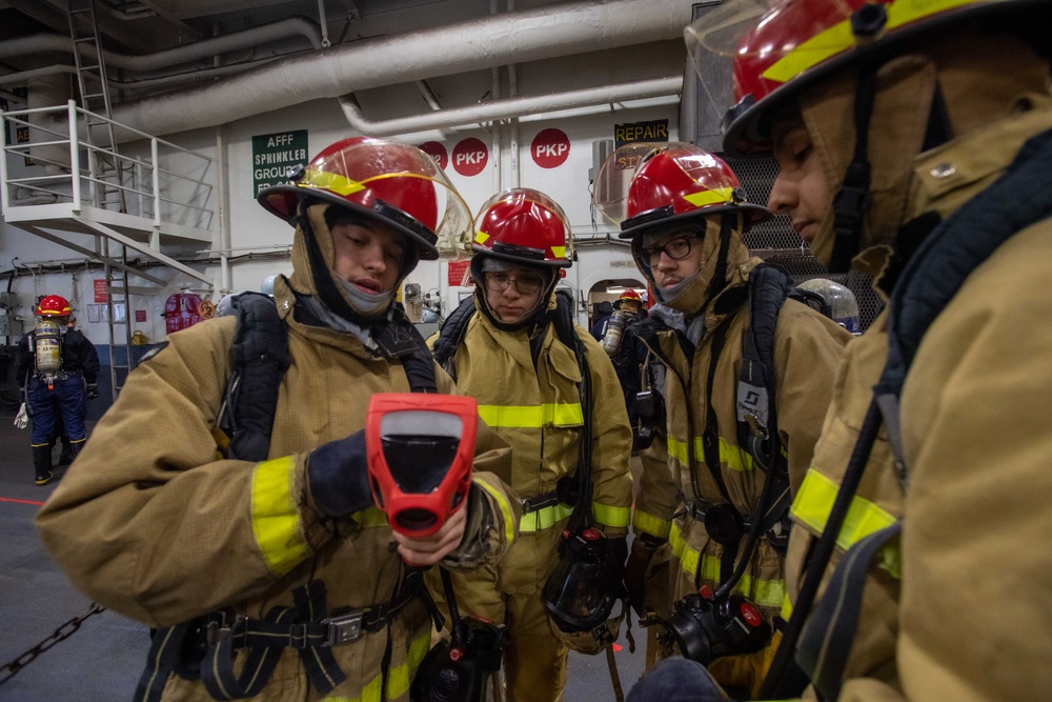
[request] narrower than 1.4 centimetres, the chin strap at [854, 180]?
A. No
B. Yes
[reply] A
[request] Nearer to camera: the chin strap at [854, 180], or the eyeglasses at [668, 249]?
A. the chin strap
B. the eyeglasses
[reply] A
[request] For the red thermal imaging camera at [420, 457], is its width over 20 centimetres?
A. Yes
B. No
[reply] B
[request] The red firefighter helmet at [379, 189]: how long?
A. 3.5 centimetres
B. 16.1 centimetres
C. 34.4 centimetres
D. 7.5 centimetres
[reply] C
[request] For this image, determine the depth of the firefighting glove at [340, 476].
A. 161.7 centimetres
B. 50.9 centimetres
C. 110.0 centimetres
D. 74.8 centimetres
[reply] D
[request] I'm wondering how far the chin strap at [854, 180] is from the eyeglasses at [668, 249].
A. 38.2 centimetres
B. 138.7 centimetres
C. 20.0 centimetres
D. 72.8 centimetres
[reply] D
